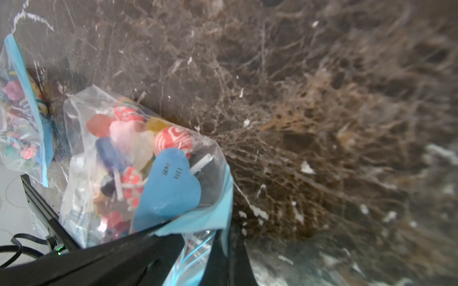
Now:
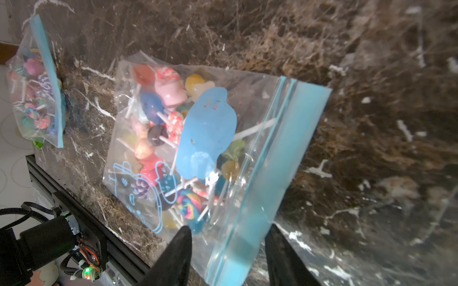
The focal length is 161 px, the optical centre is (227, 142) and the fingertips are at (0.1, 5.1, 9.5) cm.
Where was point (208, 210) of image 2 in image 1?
out of view
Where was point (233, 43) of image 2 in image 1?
[257, 89]
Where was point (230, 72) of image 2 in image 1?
[251, 128]
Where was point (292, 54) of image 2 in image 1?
[355, 117]
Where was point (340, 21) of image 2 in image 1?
[455, 75]
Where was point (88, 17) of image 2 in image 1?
[68, 38]
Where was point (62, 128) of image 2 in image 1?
[49, 158]
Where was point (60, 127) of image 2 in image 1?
[45, 160]
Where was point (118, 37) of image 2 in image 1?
[103, 64]
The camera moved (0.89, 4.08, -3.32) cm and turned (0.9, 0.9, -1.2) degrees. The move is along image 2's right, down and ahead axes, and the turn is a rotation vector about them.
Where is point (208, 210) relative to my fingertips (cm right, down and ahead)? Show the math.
Same point in image 1: out of view, so can't triangulate
Estimated depth ≈ 11.0 cm
Right of the camera ≈ -1.4 cm
Down from the camera ≈ 4.4 cm
From the fingertips = (right, down, depth) − fingertips = (-1.4, 4.4, 11.0) − (0.1, 5.1, 9.5) = (-1.5, -0.7, 1.5) cm
Would closing now pinch that exact spot? no
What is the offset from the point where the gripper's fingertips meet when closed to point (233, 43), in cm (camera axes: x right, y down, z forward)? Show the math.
Same point in image 1: (257, 89)
Lens distortion: small, but non-square pixels can throw off triangulation
Estimated depth ≈ 10.8 cm
Right of the camera ≈ 0.4 cm
Down from the camera ≈ -6.2 cm
From the fingertips = (right, down, depth) − fingertips = (0.4, -6.2, 10.8) − (0.1, 5.1, 9.5) = (0.3, -11.3, 1.3) cm
Would closing now pinch that exact spot? no
